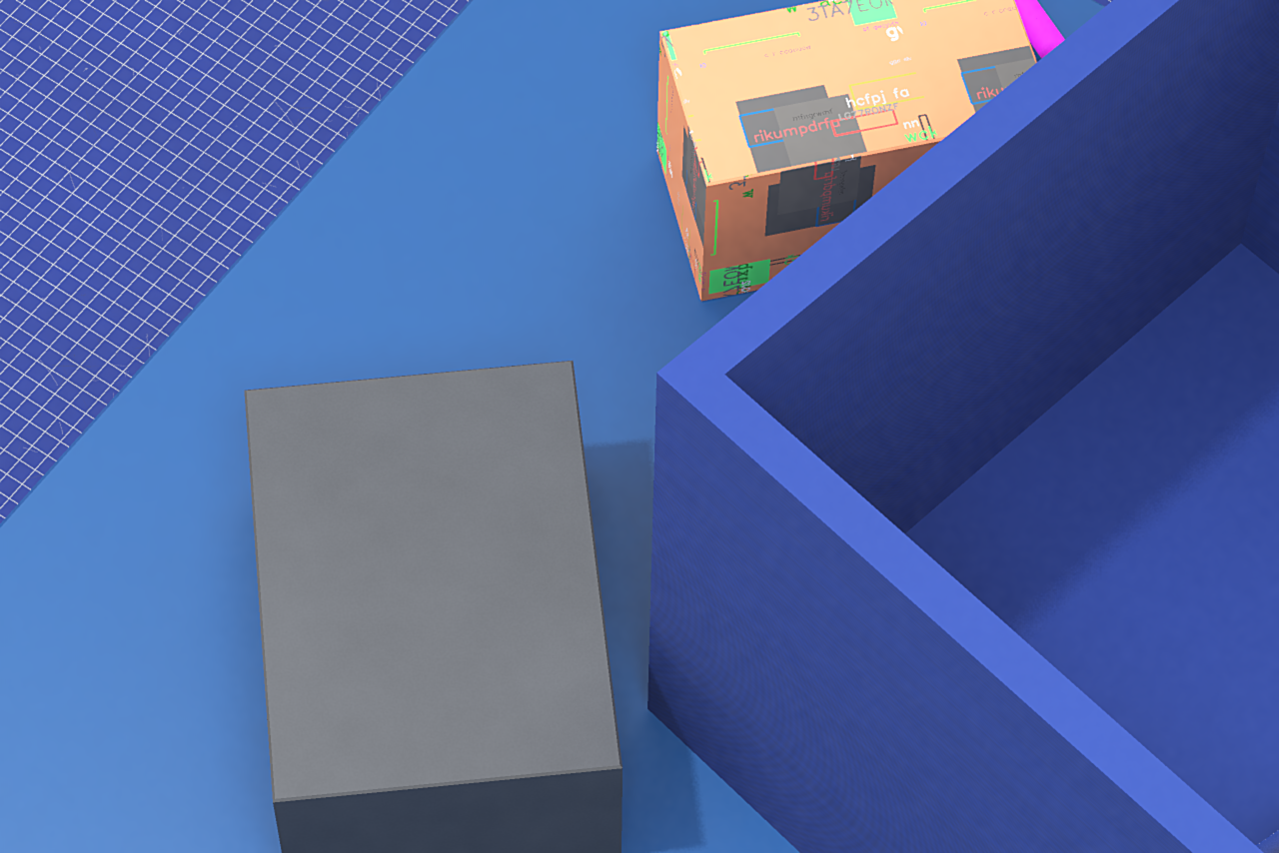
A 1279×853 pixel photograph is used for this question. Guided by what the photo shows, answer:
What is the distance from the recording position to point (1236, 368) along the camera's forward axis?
1345 millimetres

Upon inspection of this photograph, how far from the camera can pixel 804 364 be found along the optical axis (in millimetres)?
1129

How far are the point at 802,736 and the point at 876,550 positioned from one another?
13.9 cm

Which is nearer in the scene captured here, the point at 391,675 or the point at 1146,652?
the point at 391,675

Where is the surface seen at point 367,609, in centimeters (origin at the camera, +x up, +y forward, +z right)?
(-5.9, 121.7, -8.8)

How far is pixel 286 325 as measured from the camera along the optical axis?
4.440 feet

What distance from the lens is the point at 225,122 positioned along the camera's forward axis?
224.3 centimetres

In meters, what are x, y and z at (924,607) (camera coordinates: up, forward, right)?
(-0.051, 1.050, 0.079)

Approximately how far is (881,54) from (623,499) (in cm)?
18.1

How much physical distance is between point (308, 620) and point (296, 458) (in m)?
0.06

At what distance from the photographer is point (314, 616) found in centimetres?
121.5

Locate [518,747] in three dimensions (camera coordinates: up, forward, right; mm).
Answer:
(-102, 1193, -38)

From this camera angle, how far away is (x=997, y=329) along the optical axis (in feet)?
4.06

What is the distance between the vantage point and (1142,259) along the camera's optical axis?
130.0 cm

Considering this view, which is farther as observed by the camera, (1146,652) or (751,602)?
(1146,652)

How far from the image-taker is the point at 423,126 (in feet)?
4.59

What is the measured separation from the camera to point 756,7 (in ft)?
4.68

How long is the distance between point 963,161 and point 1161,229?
18.7 cm

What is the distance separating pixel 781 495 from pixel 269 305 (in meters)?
0.34

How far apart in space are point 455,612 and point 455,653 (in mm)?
15
